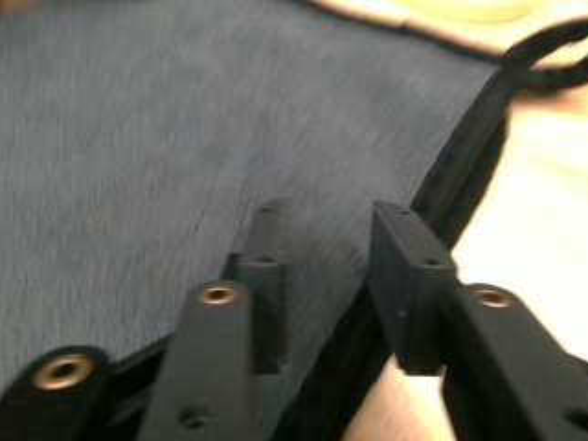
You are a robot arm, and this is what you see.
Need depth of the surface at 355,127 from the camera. ~15.2cm.
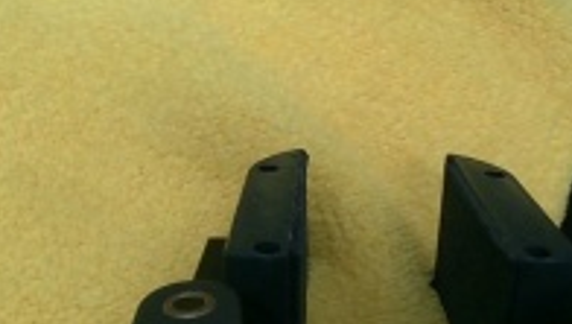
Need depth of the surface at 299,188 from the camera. ~8.9cm.
